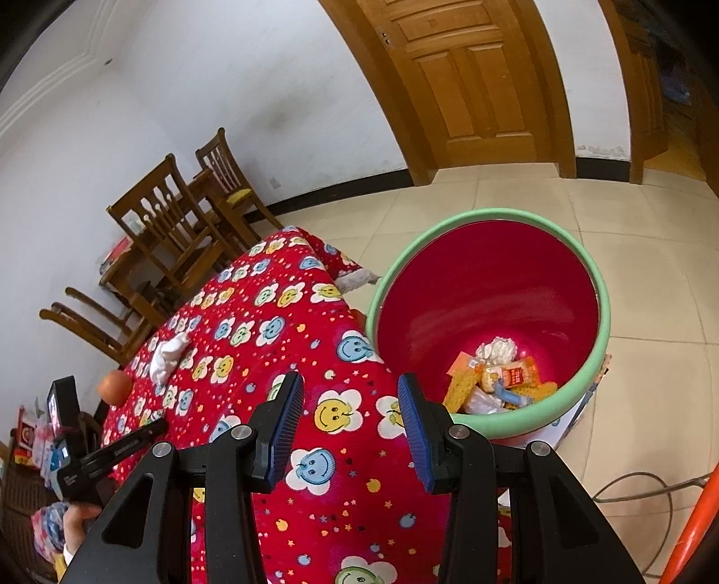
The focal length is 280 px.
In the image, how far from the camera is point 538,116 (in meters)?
0.978

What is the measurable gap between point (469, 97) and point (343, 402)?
5.442ft

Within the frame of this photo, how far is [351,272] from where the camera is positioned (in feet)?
1.847

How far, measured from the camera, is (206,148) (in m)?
1.514

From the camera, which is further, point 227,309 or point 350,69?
point 350,69

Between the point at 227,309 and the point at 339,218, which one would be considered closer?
the point at 227,309

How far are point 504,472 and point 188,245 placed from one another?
1.426 m

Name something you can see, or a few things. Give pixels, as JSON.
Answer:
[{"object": "bin", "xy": [604, 309]}]

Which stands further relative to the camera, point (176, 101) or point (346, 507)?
point (176, 101)

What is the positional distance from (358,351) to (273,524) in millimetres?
148

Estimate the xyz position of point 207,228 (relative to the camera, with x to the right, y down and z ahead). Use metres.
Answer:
(-0.737, -0.400, 1.226)

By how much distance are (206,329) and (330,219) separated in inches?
60.33

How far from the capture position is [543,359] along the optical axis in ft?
1.150

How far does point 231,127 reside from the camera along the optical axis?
166.2 cm

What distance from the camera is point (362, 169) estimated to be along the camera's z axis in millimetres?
1635

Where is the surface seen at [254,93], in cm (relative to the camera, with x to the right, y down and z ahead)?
(-66.1, -142.4, 135.5)

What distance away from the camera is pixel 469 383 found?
13.60 inches

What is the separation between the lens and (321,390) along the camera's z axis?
0.202m
